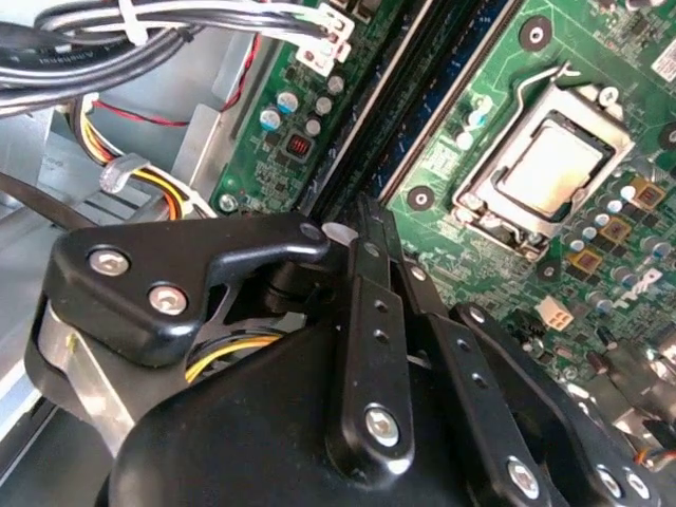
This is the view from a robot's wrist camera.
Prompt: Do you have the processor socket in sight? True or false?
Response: True

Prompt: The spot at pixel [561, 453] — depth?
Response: 88 mm

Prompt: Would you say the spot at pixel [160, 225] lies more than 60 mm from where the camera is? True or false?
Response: True

